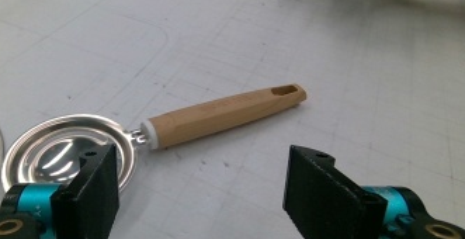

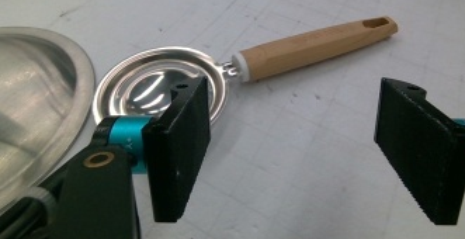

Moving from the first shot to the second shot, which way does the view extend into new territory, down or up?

down

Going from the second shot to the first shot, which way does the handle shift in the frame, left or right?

left

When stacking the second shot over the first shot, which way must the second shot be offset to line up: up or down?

down

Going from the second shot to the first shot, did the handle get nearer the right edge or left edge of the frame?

left edge

